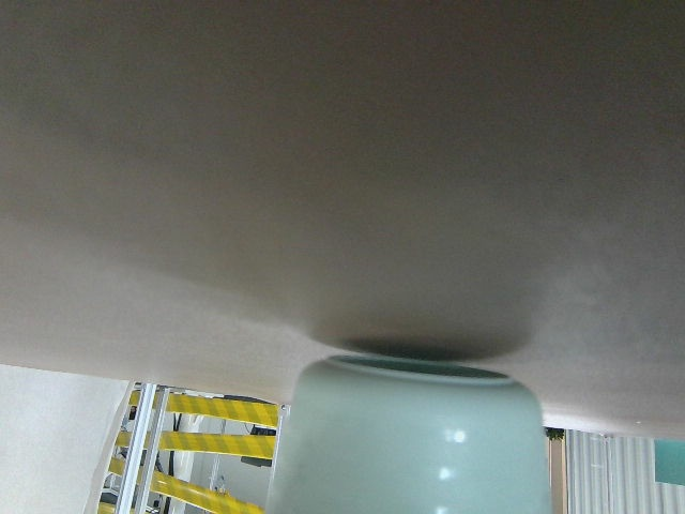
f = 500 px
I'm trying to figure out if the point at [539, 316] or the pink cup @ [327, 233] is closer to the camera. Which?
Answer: Pink cup not found
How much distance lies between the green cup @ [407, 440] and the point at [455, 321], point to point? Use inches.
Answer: 1.1
